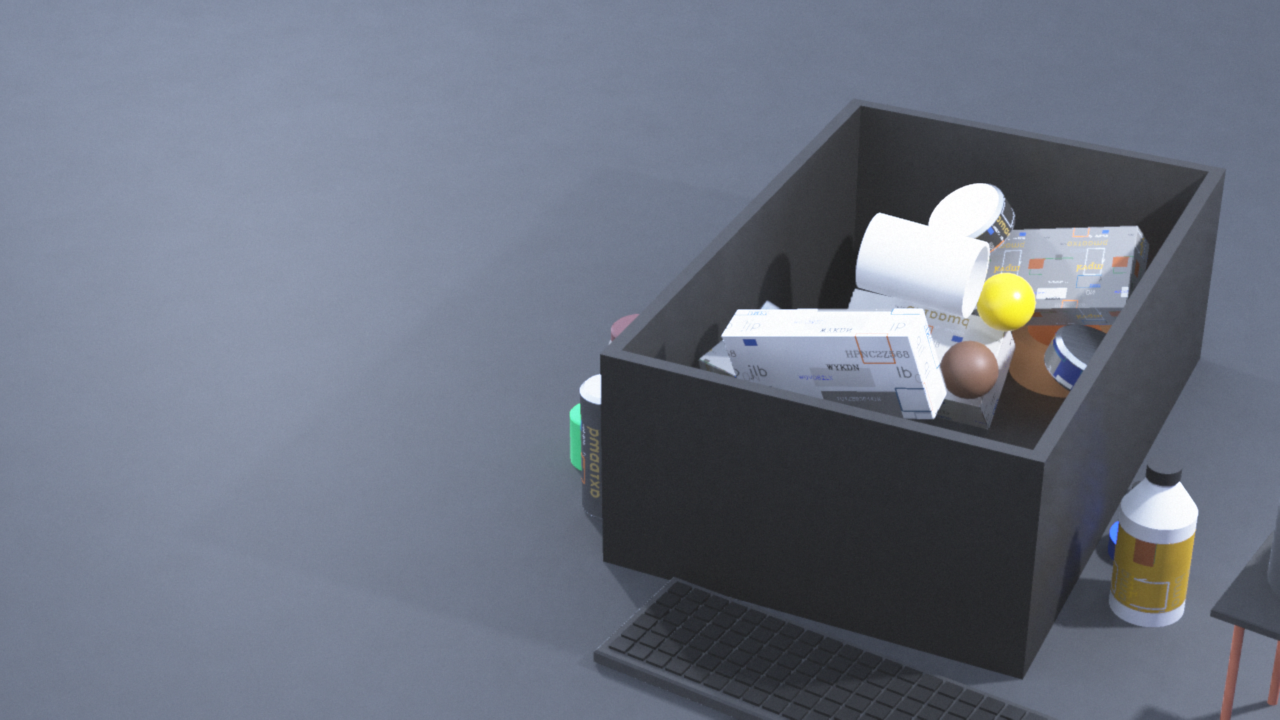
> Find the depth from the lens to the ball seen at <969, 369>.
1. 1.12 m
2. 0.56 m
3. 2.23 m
3
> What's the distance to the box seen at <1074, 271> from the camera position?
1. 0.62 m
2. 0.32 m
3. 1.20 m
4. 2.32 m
4
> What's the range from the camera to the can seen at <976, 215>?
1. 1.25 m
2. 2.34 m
2
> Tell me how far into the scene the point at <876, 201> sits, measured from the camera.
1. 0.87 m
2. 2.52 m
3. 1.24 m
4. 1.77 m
2
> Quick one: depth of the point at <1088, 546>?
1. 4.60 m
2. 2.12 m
2
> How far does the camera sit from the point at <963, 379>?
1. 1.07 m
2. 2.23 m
2
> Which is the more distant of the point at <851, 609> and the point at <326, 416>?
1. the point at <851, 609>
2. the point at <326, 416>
2
